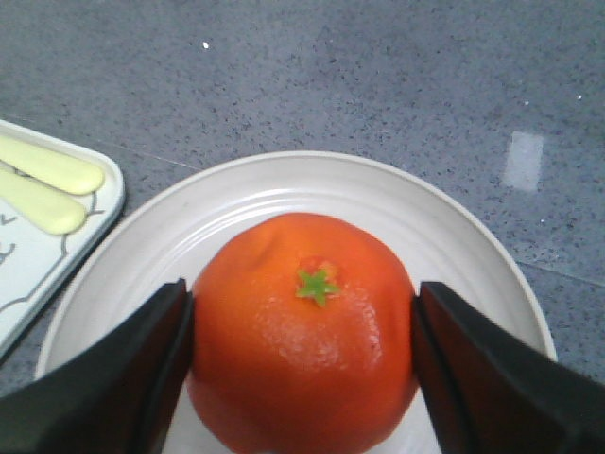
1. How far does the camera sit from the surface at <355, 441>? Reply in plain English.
10.2 centimetres from the camera.
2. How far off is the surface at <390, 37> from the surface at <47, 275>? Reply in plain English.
Close to 26.7 centimetres.
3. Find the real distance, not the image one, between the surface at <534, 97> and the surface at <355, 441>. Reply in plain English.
They're about 26.8 centimetres apart.
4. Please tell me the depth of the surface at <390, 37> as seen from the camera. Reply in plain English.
The surface at <390, 37> sits about 33.8 centimetres away.
